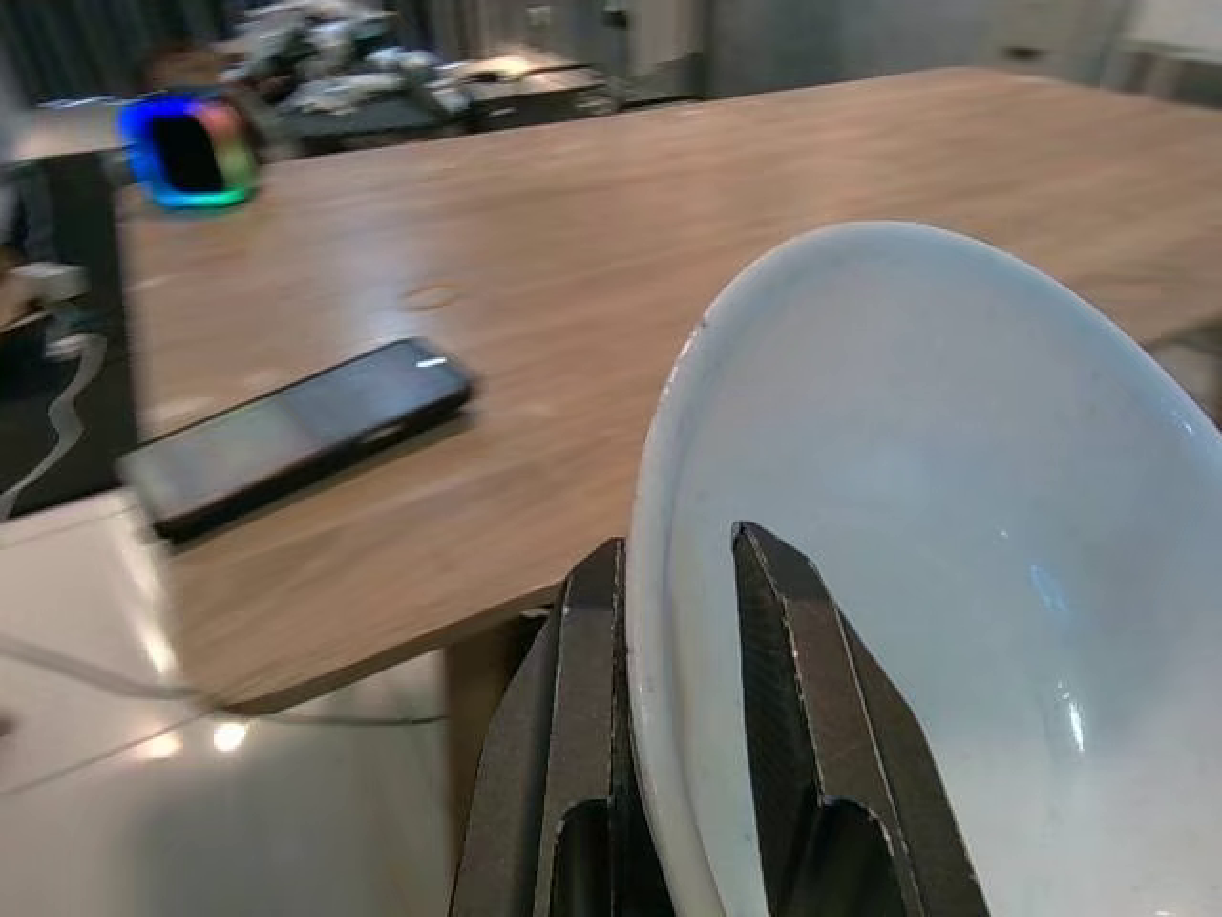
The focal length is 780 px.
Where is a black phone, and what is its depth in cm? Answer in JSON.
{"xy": [289, 434], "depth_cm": 33.4}
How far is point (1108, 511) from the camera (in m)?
0.15
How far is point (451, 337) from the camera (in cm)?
45.2
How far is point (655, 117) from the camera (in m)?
0.91
